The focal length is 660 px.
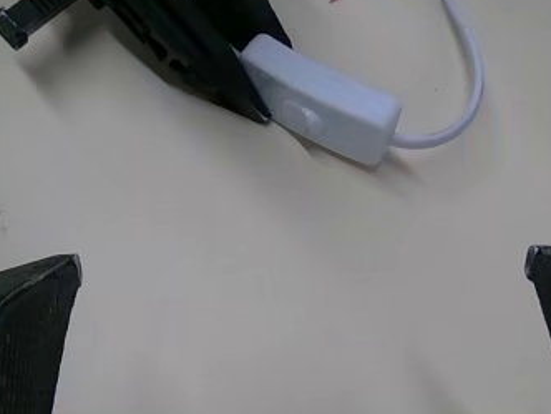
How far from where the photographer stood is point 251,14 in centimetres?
22.8

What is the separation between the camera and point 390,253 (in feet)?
0.71

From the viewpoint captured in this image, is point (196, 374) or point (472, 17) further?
point (472, 17)

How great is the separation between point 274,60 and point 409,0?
8.3 cm

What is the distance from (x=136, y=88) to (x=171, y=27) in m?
0.03

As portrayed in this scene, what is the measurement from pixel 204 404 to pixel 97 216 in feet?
0.23

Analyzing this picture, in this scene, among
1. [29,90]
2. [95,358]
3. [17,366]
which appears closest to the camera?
[17,366]

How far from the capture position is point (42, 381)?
85 mm

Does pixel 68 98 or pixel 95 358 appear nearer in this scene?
pixel 95 358

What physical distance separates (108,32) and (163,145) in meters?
0.06

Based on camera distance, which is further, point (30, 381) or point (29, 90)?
point (29, 90)

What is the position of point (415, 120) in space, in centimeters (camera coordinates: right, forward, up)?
(5.1, 24.2, 3.1)

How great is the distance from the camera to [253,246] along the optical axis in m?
0.21

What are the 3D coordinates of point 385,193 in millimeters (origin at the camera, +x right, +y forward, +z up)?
(37, 226, 4)

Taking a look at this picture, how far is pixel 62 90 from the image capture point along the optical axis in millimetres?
232

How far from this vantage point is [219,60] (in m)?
0.22

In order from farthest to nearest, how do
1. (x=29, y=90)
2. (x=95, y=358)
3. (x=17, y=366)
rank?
1. (x=29, y=90)
2. (x=95, y=358)
3. (x=17, y=366)

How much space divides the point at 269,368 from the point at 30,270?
115 millimetres

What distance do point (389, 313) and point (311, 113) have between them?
6.9 centimetres

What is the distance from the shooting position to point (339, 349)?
0.20 metres

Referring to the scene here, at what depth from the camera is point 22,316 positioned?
0.253ft

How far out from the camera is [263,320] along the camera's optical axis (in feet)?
0.66

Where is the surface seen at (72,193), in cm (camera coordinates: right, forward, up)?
(-6.8, 21.4, 0.4)
